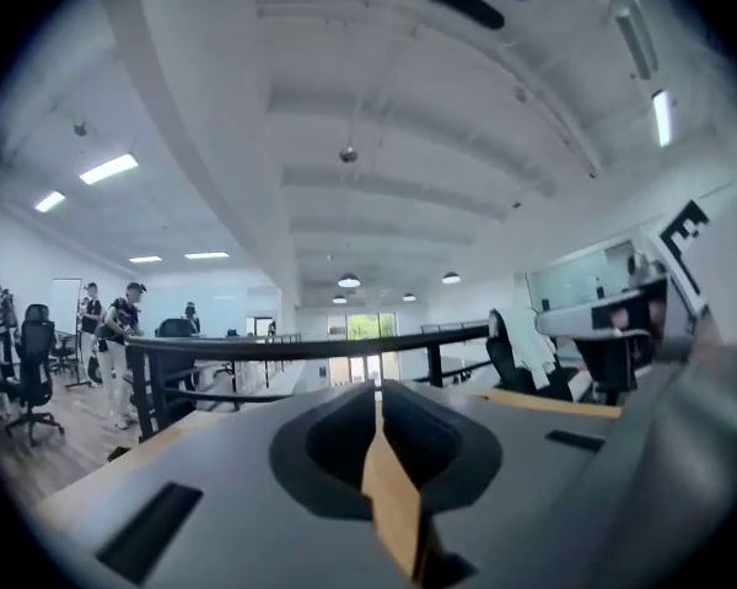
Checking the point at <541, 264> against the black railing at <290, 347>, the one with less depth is the black railing at <290, 347>.
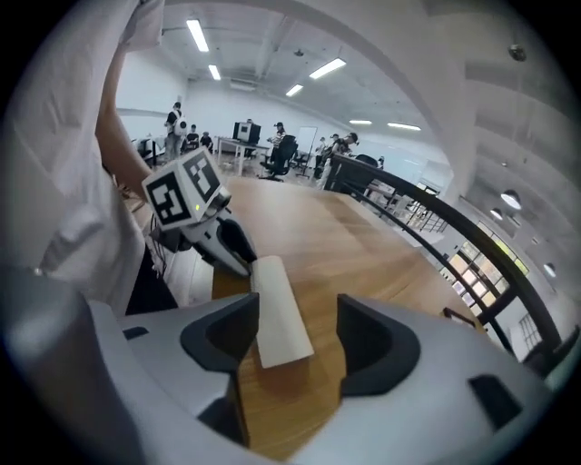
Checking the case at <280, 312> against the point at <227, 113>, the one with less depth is the case at <280, 312>.
